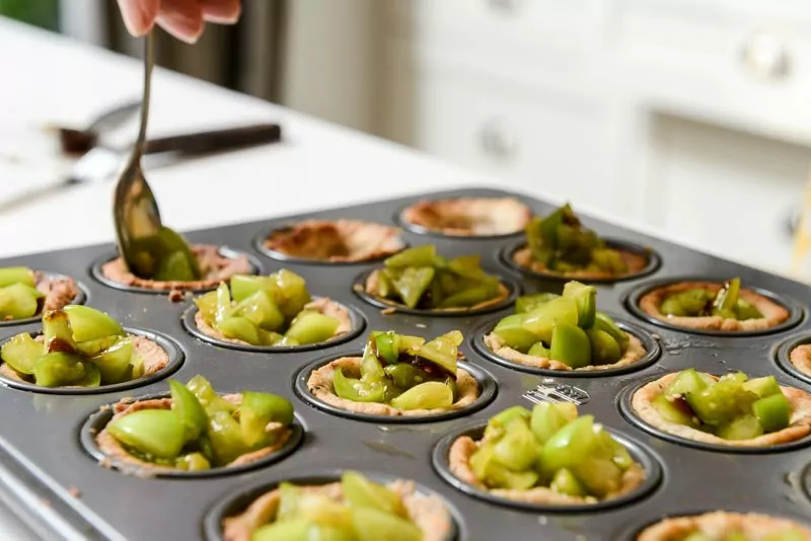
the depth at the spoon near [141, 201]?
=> About 79.8 cm.
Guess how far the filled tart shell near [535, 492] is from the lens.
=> Roughly 57.5 cm.
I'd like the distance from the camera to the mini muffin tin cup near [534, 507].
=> The mini muffin tin cup near [534, 507] sits about 56.5 cm away.
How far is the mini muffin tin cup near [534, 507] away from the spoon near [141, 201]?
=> Somewhere around 29.4 cm.
